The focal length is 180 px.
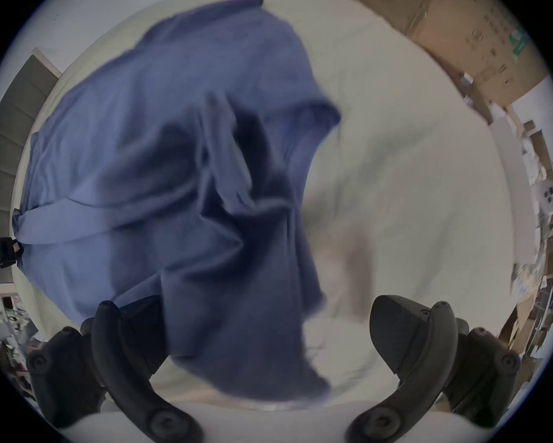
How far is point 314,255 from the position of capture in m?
0.084

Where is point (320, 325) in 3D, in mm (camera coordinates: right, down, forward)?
(23, 55, 80)

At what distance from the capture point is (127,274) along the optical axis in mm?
75

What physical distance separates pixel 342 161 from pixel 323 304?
7.7 cm

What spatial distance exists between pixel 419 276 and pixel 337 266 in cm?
6.1

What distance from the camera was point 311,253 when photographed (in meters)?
0.084

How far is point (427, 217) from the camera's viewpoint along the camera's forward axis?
0.089 meters

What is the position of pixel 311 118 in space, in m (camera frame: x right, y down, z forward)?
(0.022, -0.063, 0.094)

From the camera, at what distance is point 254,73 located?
90 mm

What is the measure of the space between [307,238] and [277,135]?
0.057 m

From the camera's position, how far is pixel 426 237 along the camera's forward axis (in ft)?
0.287

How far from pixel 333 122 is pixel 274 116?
0.123ft

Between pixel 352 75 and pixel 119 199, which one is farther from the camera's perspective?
pixel 352 75

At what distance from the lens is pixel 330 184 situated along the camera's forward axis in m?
0.089

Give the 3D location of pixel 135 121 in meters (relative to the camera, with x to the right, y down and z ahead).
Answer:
(-0.102, -0.072, 0.085)

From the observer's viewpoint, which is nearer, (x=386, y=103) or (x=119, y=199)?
(x=119, y=199)

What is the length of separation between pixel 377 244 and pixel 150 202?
128mm

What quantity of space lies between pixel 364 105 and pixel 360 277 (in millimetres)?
114

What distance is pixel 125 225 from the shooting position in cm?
7.9

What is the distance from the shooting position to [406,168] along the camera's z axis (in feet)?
0.302
